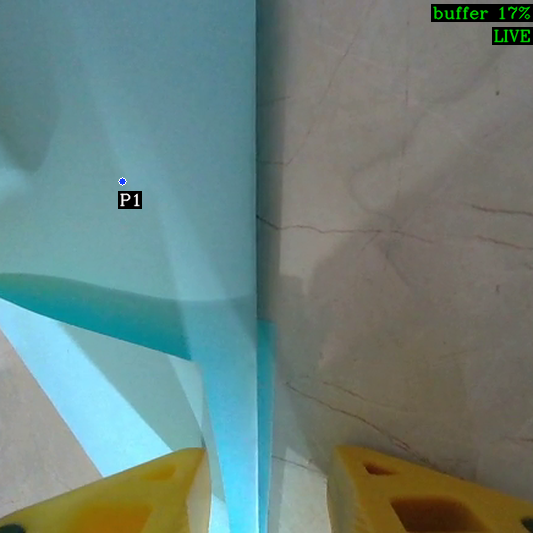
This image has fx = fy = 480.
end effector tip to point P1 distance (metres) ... 0.07
